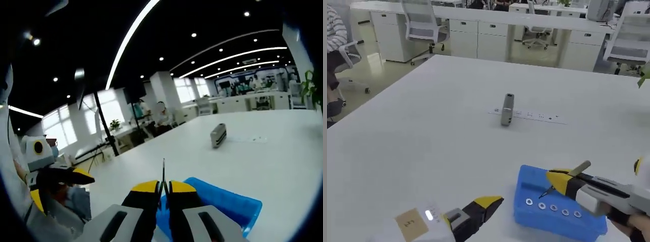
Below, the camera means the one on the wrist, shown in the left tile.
As for point (247, 116) and point (246, 80), the farther away is point (246, 80).
As the crow flies, point (193, 93) to point (246, 80) is 298 cm.
Looking through the camera, point (92, 191) is about 30 cm away.
The distance between the camera and point (193, 137) comes out to 58 cm.
From the look of it, point (110, 95) is 393 cm from the camera.
From the look of it, point (193, 93) is 532 cm from the camera.
In camera coordinates, point (130, 143) has a depth of 302 cm.
The distance from point (130, 143) to point (247, 116) is 293 cm.
